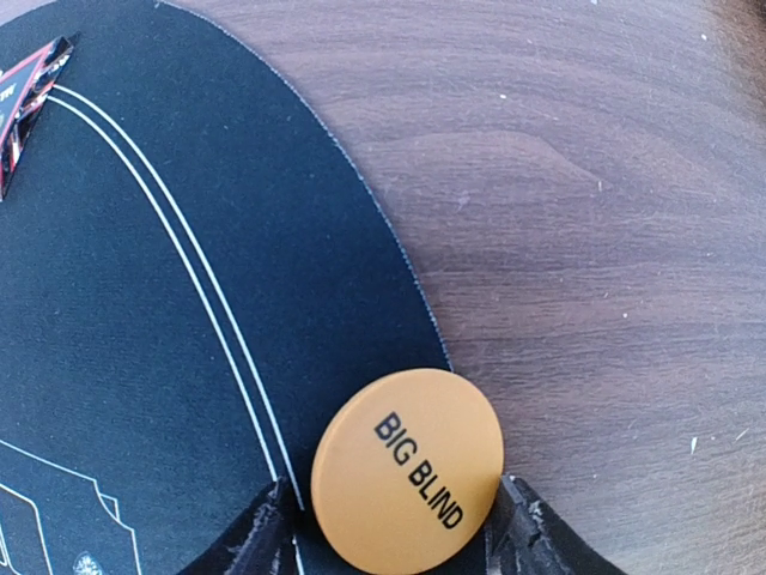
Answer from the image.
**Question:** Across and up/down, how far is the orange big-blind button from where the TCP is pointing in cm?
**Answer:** Lining the jaws up with the orange big-blind button requires a translation of 0.3 cm right and 1.8 cm up.

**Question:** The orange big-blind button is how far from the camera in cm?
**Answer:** Relative to the camera, the orange big-blind button sits at a depth of 8.3 cm.

